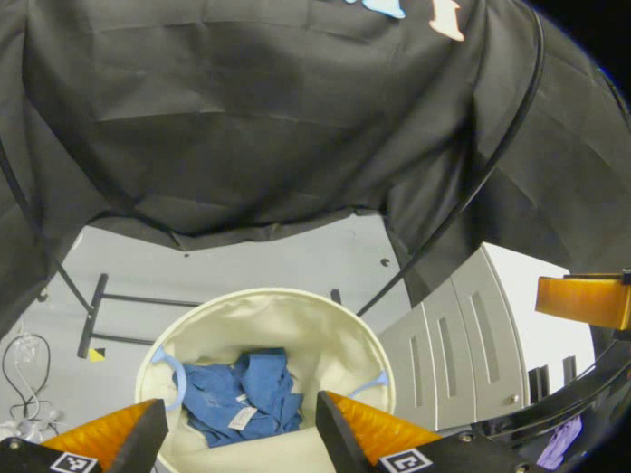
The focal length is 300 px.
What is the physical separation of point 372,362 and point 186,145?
81.1cm

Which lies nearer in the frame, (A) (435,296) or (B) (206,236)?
(A) (435,296)

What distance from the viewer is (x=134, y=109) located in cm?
64.2

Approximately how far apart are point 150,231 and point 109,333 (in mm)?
473

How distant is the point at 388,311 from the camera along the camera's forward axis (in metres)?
1.100

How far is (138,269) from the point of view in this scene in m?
0.855

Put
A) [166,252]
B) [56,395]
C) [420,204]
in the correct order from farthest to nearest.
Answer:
[420,204]
[166,252]
[56,395]

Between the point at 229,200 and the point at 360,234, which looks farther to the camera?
the point at 360,234

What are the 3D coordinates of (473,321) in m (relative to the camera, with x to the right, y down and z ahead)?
(0.392, 0.210, 0.589)

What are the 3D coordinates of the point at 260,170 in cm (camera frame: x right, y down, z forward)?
(-17.3, -25.0, 92.1)

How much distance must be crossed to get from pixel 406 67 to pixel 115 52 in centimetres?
83.7

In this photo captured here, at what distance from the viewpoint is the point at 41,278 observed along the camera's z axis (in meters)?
0.646

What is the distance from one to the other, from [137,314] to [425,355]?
89.7 cm

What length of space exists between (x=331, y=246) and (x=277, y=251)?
0.243 meters

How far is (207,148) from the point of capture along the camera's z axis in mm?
805

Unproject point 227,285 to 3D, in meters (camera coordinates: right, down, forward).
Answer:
(-0.296, 0.190, 0.939)

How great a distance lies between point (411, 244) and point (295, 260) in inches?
23.82

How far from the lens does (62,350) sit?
583 millimetres

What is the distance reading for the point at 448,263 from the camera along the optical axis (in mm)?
1246

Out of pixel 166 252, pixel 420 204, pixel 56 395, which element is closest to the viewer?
pixel 56 395

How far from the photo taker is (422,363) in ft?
2.300

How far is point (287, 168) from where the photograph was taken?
0.947 metres

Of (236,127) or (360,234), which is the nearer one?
(236,127)
